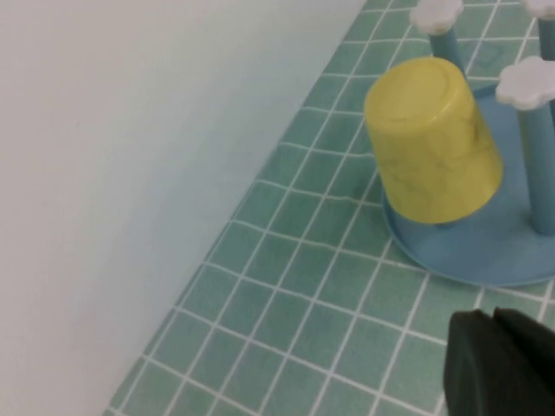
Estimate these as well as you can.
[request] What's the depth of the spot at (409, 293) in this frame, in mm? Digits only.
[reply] 382
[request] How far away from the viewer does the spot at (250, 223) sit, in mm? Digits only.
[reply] 490
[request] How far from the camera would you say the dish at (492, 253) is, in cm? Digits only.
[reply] 36.9
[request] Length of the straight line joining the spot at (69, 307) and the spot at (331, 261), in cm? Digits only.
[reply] 20.6
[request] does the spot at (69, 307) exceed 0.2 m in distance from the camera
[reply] yep
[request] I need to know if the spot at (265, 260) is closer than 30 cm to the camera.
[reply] nope
